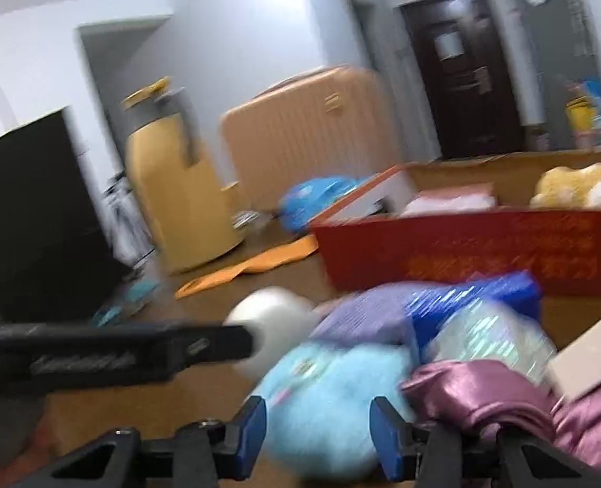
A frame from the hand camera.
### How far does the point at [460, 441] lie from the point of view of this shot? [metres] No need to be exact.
About 0.08 m from the camera.

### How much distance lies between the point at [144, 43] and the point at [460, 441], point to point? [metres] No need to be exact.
The distance is about 4.41 m.

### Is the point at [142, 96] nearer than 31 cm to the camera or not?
No.

